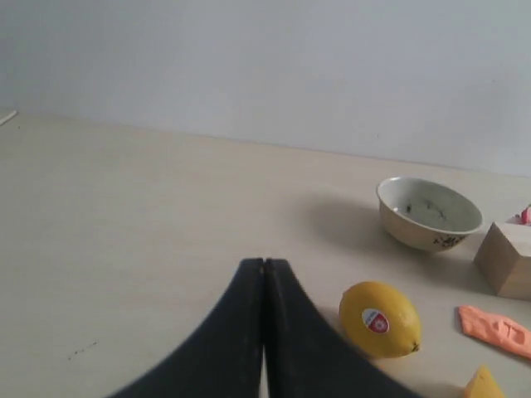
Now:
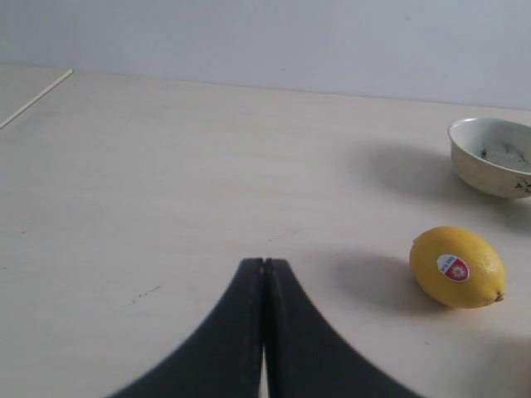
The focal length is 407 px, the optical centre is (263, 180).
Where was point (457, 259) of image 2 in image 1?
[379, 314]
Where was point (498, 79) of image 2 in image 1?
[422, 140]
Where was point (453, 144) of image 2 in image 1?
[380, 202]
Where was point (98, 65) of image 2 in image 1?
[45, 108]
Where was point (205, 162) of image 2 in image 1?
[150, 211]
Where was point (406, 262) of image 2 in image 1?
[336, 313]
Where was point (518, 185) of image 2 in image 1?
[435, 240]
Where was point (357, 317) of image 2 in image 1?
hidden
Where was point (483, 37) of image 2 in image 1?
[408, 104]
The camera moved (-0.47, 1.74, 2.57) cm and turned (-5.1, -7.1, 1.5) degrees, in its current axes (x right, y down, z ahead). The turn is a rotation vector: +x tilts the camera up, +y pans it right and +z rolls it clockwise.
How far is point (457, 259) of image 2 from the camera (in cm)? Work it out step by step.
In image 1: (379, 314)
Lens distortion: small
Without the rotation = (379, 314) rotated by (5.1, 7.1, -1.5) degrees = (435, 276)
Shift in x = 435 − 457 = -22 px
Pixels from centre = 435 − 263 = 172 px
Depth = (focal length × move right − pixels from centre × move ahead) ÷ shift = (407 × (-0.47) − 172 × 2.57) ÷ (-22) = (-191.29 − 442.04) ÷ (-22) = -633.33 ÷ (-22) = 28.8 cm
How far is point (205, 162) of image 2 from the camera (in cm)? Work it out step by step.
In image 1: (150, 211)
Lens distortion: small
Without the rotation = (150, 211) rotated by (5.1, 7.1, -1.5) degrees = (203, 177)
Shift in y = 177 − 162 = 15 px
Pixels from centre = 177 − 180 = -3 px
Depth = (focal length × move down − pixels from centre × move ahead) ÷ shift = (407 × 1.74 − (-3) × 2.57) ÷ 15 = (708.18 − (-7.71)) ÷ 15 = 715.89 ÷ 15 = 47.7 cm
